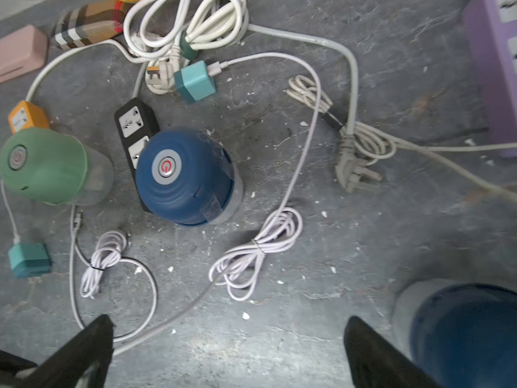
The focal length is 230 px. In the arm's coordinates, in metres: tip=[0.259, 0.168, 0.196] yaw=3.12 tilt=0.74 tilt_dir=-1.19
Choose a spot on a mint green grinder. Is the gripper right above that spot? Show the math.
Mint green grinder: at (44, 163)
Going straight down, the gripper lands at: (289, 275)
Offset right in the picture ≈ -0.250 m
Offset up in the picture ≈ 0.113 m
Picture right, in the arm's axes = (cos(yaw), sin(yaw)) = (cos(3.12), sin(3.12)) = (-1.000, 0.022)
Picture up, in the arm's axes = (-sin(yaw), cos(yaw)) = (-0.022, -1.000)
Move = offset right × picture right + offset up × picture up = -0.250 × (-1.000, 0.022) + 0.113 × (-0.022, -1.000) = (0.248, -0.119) m
Target = tip + move = (0.259, 0.168) + (0.248, -0.119) = (0.507, 0.049) m
Length of the move = √(0.248² + (-0.119)²) = 0.275 m
Lined up (within 0.02 m)? 0.275 ≥ 0.02, so no
